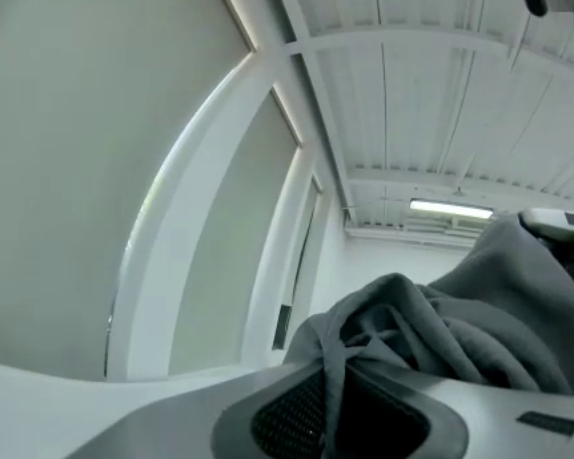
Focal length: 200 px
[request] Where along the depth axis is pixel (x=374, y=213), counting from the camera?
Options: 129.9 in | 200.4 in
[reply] 129.9 in
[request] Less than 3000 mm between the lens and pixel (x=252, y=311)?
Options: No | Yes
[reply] Yes
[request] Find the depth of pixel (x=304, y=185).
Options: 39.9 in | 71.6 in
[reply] 71.6 in
